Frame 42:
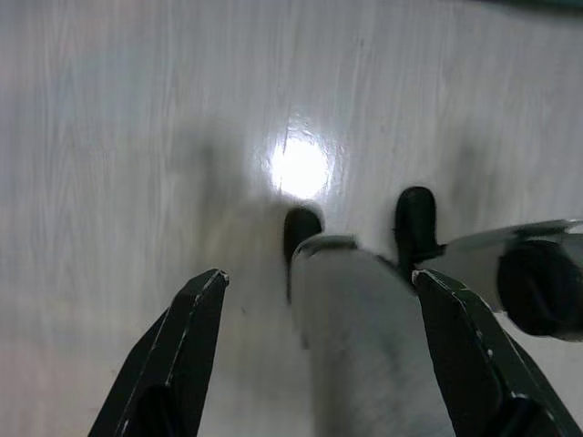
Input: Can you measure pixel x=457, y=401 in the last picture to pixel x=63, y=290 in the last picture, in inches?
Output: 28.2
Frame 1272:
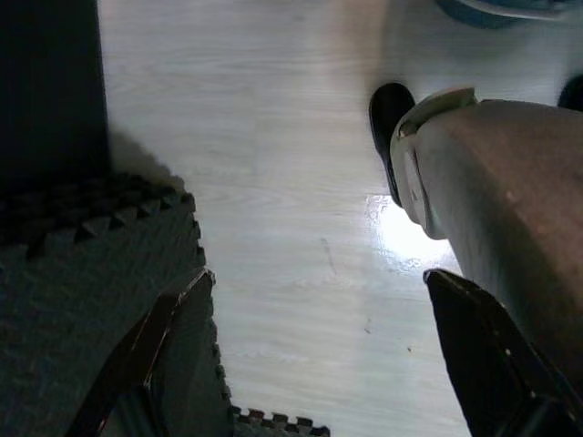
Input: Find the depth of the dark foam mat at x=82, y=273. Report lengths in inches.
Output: 17.7
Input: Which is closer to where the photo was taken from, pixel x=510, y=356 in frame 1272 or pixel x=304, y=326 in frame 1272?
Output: pixel x=510, y=356 in frame 1272
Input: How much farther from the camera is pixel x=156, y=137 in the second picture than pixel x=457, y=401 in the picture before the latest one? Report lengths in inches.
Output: 22.2
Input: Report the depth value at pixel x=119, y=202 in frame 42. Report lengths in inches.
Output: 24.4
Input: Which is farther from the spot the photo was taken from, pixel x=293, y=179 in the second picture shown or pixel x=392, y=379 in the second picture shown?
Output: pixel x=392, y=379 in the second picture shown
